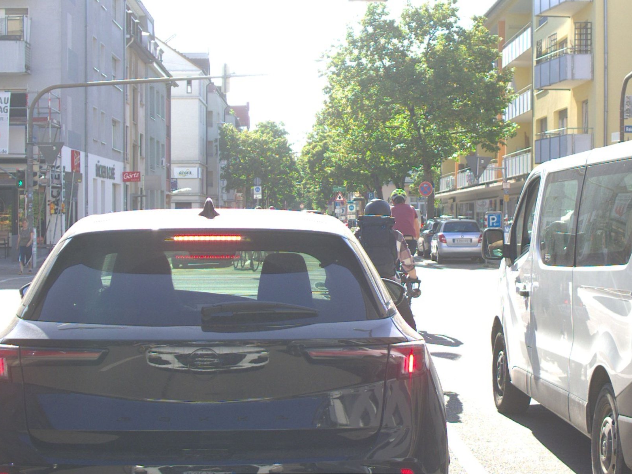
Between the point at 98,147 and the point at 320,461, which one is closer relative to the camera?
the point at 320,461

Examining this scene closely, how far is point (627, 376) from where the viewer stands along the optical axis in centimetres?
675

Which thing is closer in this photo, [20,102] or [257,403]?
[257,403]

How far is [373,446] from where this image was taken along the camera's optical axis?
4742 mm

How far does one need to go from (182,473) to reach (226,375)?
352mm

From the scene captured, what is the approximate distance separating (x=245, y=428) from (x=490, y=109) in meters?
52.1

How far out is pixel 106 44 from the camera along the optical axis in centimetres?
5482

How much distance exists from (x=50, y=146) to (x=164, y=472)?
43.2 m

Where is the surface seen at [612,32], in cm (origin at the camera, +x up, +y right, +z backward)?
(701, 1025, -4690)

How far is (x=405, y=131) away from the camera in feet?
196

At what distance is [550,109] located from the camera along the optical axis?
58550 millimetres

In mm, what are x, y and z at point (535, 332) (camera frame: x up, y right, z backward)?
(-655, 1518, -9361)

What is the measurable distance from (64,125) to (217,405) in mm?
42935

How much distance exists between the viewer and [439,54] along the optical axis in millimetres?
57206

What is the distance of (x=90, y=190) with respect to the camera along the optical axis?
51234 mm

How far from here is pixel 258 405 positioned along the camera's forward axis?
14.8 ft

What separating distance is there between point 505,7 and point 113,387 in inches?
2599

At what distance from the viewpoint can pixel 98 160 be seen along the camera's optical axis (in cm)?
5172

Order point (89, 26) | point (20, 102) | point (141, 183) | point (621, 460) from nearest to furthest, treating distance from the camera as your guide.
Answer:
point (621, 460) < point (20, 102) < point (89, 26) < point (141, 183)

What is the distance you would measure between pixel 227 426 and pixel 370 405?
50 cm

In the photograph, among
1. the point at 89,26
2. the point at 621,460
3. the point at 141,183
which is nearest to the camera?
the point at 621,460

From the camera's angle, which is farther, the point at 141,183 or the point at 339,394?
the point at 141,183

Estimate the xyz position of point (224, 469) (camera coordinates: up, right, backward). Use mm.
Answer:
(-771, -306, -4527)
